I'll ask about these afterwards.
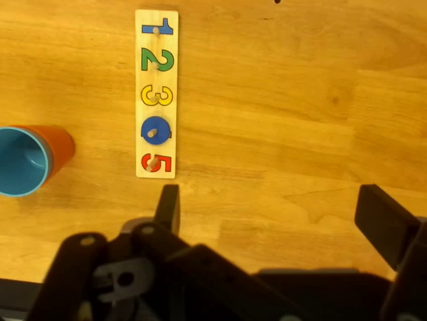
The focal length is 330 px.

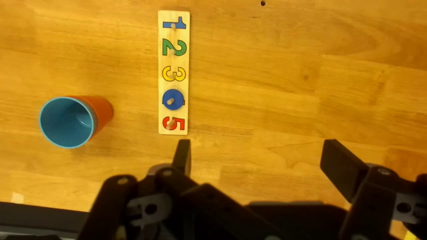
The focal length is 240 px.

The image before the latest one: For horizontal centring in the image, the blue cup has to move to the right.
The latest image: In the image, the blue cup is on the left.
